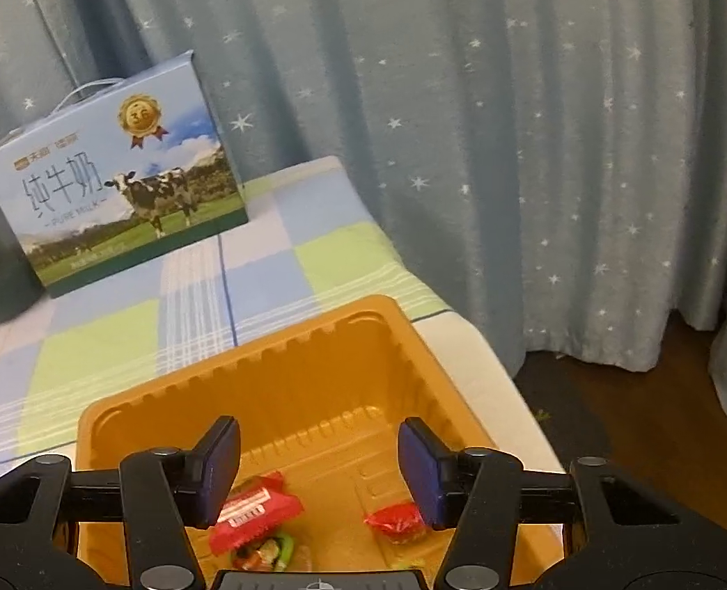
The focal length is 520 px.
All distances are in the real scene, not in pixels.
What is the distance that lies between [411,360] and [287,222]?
33.5 cm

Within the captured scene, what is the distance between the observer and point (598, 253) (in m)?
1.05

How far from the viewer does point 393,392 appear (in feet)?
1.03

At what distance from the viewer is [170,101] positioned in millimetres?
499

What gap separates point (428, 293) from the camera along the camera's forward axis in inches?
16.44

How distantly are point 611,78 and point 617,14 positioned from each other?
12.4cm

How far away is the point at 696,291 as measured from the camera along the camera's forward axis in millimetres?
1174

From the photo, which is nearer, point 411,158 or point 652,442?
point 411,158

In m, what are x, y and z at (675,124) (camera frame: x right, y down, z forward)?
(0.586, -0.315, 0.811)

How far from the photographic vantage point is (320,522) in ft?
0.92

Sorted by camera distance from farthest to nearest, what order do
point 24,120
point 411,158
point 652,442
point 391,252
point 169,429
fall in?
point 652,442 > point 411,158 > point 24,120 > point 391,252 > point 169,429

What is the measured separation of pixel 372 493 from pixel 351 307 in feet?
0.38

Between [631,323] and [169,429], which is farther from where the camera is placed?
[631,323]

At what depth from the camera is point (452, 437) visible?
0.24 m

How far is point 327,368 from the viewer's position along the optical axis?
12.85 inches

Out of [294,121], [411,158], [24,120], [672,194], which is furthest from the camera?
[672,194]

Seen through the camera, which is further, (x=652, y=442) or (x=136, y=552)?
(x=652, y=442)

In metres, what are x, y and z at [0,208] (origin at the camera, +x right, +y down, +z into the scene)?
(-0.417, -0.103, 0.492)

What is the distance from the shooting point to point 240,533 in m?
0.24

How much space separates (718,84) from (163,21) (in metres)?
1.06

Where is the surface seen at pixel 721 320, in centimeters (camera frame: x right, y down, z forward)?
(99.1, 6.4, 119.4)

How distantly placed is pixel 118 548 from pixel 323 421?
156mm

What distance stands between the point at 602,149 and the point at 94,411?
0.96 metres
